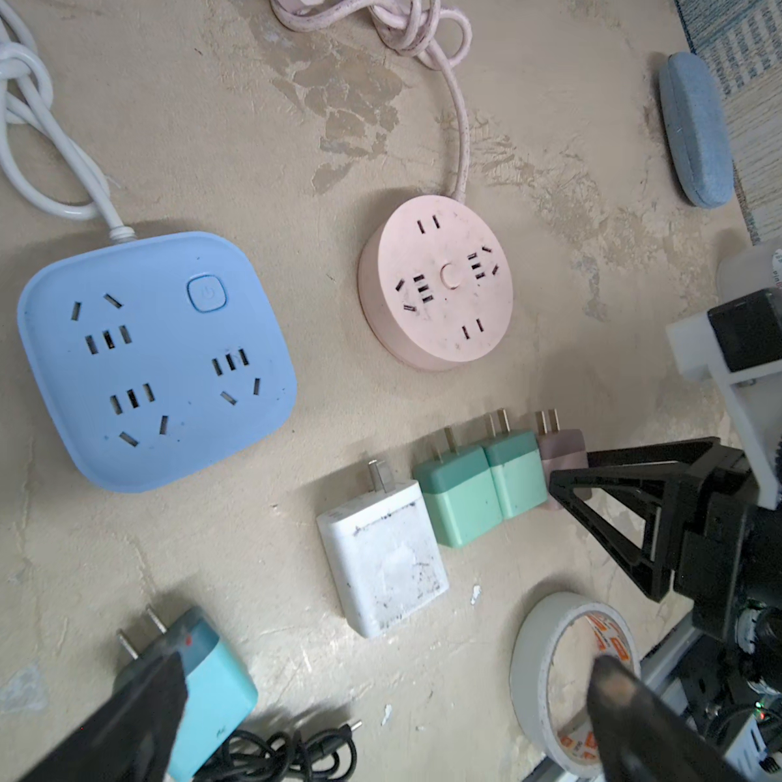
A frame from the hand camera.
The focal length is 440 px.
Question: If the photo were cut vertically halfway between the blue square power strip at 153,340 and the round pink power strip at 435,275, would the round pink power strip at 435,275 be on the left or right piece?
Answer: Right

Question: Sweeping a ruler's edge bottom-to-top across the picture, which object does it meet first, the round pink power strip at 435,275 or the teal plug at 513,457?
Answer: The teal plug

Question: In this photo, which edge of the teal plug faces toward the blue square power strip at 153,340: left or right?
Answer: Left

Question: Should the camera swing left or right to carry the teal plug away from the centre of the view?
Answer: Left

